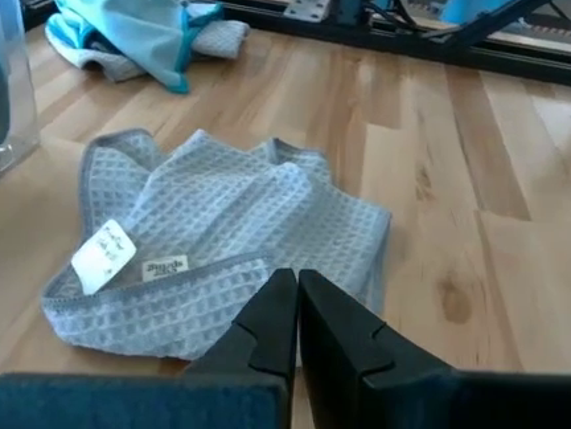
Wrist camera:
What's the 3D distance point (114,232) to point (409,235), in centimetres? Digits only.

19.6

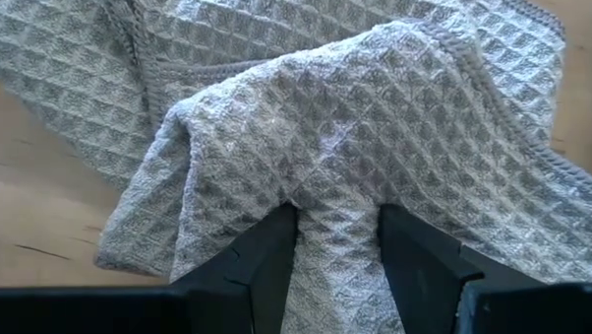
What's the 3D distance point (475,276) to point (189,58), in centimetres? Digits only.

10.0

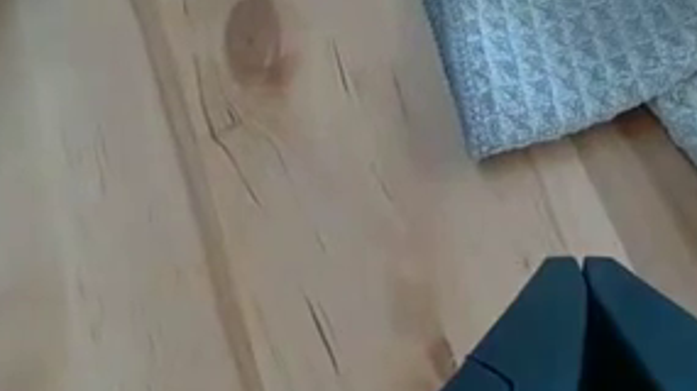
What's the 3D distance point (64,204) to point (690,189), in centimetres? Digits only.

16.2

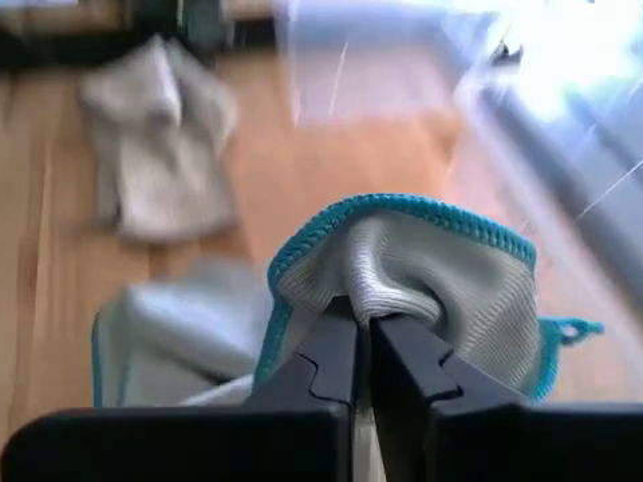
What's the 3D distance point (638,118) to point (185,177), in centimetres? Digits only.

56.1

